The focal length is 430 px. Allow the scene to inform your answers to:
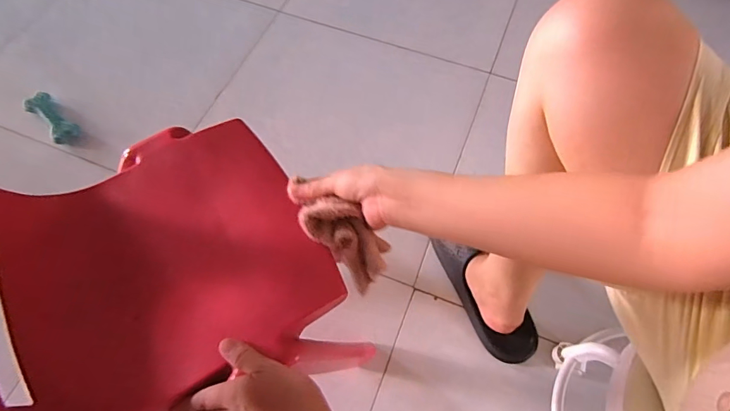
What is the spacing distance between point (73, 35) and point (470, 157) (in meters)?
0.917

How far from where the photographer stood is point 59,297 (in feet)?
1.449

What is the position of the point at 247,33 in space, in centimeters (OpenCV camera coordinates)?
(-28.5, -41.5, 105.2)

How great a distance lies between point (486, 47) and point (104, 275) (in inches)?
35.02

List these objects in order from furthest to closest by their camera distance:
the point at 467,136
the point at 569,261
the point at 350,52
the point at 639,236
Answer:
the point at 350,52 > the point at 467,136 > the point at 569,261 > the point at 639,236

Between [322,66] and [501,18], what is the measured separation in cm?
45.5

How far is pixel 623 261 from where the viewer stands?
0.332 meters

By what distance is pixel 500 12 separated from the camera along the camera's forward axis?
1053 mm

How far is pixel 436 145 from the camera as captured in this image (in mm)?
880

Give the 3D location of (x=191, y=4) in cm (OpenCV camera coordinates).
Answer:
(-41.9, -48.6, 104.9)

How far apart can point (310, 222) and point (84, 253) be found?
0.833ft

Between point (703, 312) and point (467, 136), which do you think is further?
point (467, 136)

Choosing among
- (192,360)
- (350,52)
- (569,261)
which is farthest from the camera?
(350,52)

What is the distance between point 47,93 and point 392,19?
0.782m

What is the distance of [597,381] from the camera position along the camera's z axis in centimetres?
66.2

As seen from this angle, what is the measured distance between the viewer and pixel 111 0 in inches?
40.72

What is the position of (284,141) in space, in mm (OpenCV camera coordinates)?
(-159, -128, 867)

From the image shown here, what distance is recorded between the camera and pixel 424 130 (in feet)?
2.924

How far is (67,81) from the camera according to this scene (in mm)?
940

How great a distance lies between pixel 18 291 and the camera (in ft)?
1.391

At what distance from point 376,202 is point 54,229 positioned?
350 mm

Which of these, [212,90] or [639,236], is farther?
[212,90]

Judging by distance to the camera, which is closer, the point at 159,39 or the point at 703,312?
the point at 703,312
